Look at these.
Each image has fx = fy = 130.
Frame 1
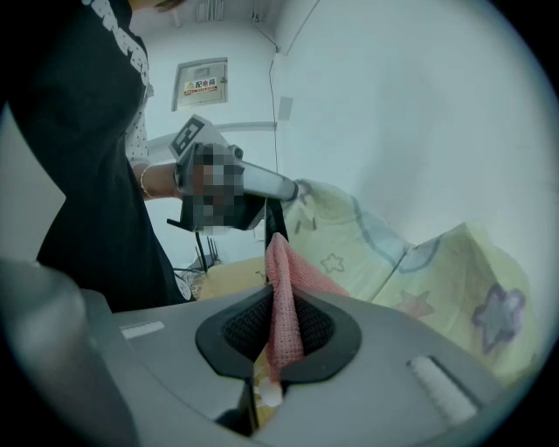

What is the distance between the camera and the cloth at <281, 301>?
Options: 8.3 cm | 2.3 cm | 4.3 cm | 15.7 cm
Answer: 8.3 cm
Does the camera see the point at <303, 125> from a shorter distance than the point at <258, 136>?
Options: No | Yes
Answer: Yes
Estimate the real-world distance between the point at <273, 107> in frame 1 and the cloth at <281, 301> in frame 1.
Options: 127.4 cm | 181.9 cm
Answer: 127.4 cm
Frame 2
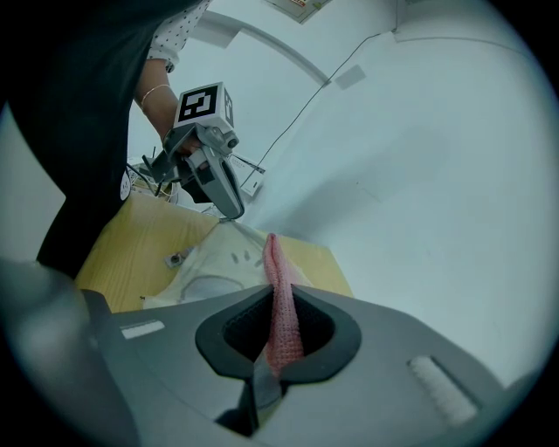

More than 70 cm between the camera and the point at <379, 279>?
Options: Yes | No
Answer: No
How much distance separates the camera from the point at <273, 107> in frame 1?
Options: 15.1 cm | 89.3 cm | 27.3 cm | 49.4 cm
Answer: 89.3 cm
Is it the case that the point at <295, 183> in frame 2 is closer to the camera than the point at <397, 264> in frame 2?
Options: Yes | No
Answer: No
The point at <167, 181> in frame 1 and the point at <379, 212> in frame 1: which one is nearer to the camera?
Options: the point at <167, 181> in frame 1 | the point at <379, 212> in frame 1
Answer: the point at <167, 181> in frame 1
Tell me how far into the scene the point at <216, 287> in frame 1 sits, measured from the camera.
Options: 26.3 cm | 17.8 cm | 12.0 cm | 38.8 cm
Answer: 26.3 cm
